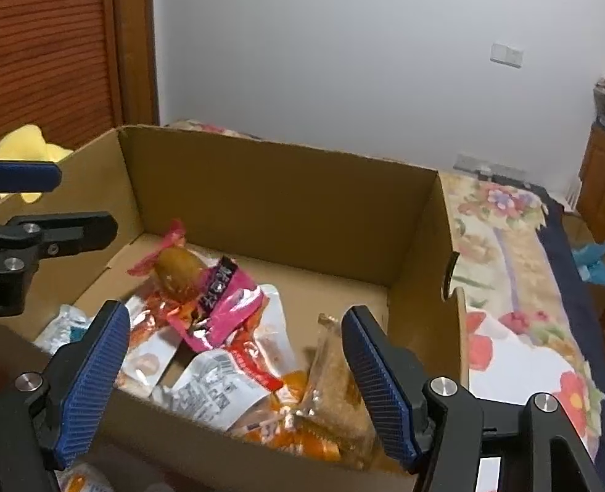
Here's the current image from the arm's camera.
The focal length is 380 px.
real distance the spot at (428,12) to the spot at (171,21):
143.2cm
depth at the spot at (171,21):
182.6cm
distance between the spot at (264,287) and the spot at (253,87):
190.3cm
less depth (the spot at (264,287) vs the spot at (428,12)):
the spot at (264,287)
